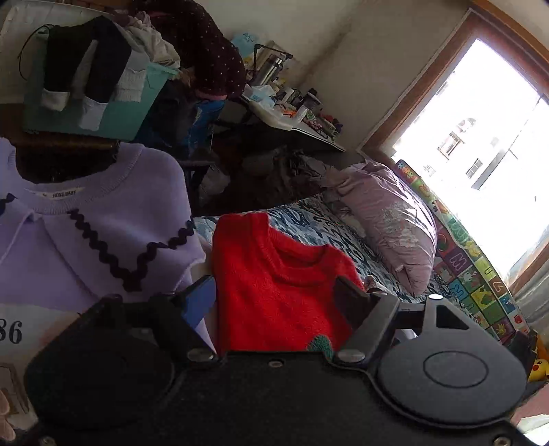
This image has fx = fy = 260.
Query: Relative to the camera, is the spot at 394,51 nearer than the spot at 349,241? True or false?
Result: false
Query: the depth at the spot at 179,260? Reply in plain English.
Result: Measured from the camera, the spot at 179,260 is 0.143 meters away.
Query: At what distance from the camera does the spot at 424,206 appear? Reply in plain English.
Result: In this image, the depth of the spot at 424,206 is roughly 1.297 meters.
